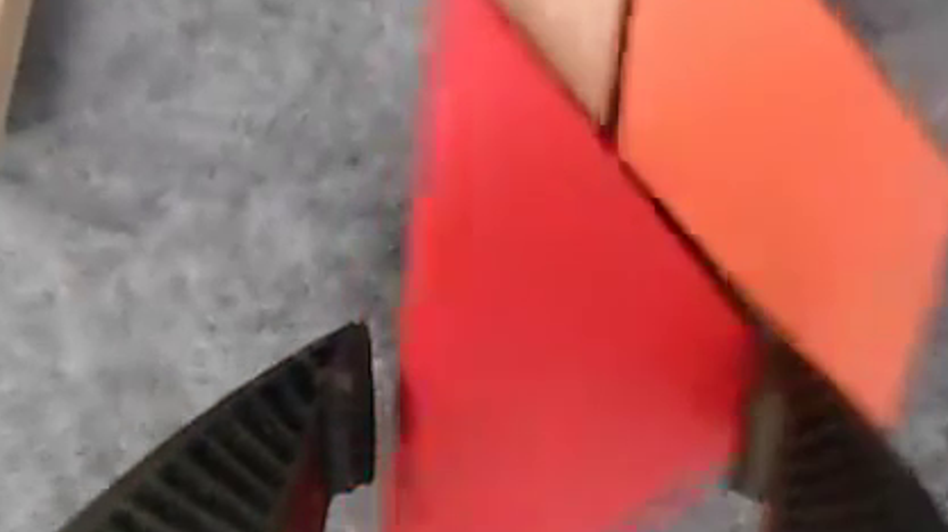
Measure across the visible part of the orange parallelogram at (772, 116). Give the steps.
Real span: about 2.6 cm
Edge pixels: (663, 203), (861, 47)
Span in pixels = sqrt((861 - 663)^2 + (203 - 47)^2) = 252 px
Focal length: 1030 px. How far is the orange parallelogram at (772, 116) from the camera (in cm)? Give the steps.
Depth = focal length * real span / span in pixels = 1030 * 2.6 / 252 = 10.6 cm
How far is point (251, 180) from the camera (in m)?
0.120
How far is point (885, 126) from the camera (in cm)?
11.0
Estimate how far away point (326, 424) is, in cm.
11.3
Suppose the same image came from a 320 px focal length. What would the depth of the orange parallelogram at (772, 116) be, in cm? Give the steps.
Depth = focal length * real span / span in pixels = 320 * 2.6 / 252 = 3.3 cm
